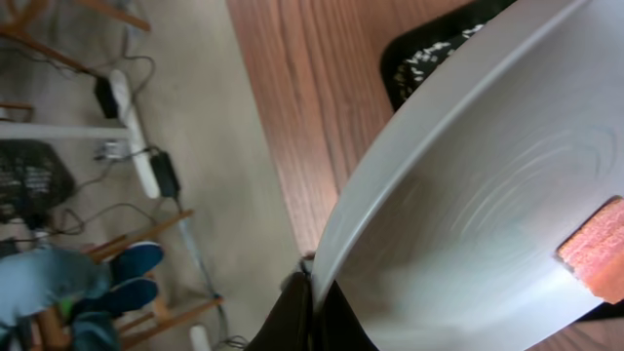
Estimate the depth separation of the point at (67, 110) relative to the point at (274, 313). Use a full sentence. Relative to the camera, the point at (67, 110) is deeper than the point at (274, 313) by 5.1 feet.
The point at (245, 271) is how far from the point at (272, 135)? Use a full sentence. As the crow flies, the point at (272, 135) to the point at (245, 271) is 3.7 feet.
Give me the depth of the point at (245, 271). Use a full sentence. From the viewpoint of this photo, the point at (245, 271) is 4.4 feet away.
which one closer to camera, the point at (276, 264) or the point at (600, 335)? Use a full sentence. Of the point at (600, 335) and the point at (276, 264), the one nearer the lens is the point at (600, 335).
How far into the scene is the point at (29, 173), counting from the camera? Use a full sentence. The range from the camera to the point at (29, 173) is 5.2 feet.
